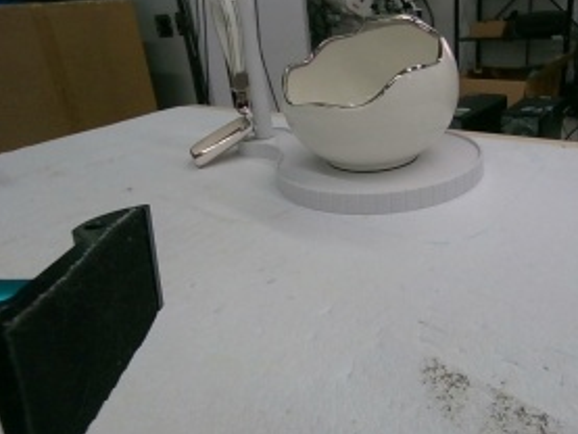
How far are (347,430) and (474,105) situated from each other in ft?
5.64

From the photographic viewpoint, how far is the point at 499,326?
0.19m

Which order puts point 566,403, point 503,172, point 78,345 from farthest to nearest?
point 503,172 > point 566,403 > point 78,345

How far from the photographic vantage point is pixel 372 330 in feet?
0.66

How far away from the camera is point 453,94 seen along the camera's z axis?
1.019ft

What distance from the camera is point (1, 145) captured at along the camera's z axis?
5.723 feet

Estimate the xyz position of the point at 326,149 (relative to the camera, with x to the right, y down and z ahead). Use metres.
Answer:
(0.028, -0.049, 0.325)

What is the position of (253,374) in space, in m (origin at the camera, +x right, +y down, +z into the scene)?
(-0.014, 0.064, 0.188)

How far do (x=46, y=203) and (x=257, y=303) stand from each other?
276 mm

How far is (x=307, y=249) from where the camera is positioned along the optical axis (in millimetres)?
273

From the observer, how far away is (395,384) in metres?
0.17

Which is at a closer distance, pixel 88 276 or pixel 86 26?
pixel 88 276

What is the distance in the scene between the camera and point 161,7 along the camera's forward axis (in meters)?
2.23

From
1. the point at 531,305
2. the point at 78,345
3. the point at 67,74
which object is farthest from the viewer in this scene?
the point at 67,74

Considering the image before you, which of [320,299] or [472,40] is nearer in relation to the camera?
[320,299]

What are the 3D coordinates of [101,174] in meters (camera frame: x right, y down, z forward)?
(-0.189, -0.044, 0.474)

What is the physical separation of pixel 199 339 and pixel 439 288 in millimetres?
116

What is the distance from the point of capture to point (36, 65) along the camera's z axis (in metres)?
1.69

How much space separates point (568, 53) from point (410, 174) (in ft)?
8.21

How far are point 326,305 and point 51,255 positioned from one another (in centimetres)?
20.3

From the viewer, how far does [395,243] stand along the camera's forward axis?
264mm

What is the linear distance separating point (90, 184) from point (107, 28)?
1.68 m

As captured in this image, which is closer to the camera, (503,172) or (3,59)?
(503,172)
